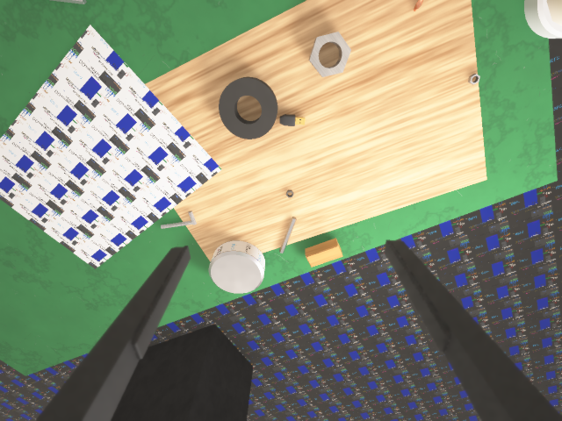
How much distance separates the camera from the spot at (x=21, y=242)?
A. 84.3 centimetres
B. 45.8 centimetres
B. 45.8 centimetres
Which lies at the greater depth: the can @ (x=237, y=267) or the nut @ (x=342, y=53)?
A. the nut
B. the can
B. the can
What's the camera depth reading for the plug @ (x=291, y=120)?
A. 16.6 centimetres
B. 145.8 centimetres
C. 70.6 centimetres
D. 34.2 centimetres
D. 34.2 centimetres
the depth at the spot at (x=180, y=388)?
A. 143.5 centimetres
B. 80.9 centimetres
A. 143.5 centimetres
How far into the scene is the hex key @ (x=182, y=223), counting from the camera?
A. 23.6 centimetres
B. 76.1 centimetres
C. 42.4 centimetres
C. 42.4 centimetres
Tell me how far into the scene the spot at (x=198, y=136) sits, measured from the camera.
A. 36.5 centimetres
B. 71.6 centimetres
A. 36.5 centimetres
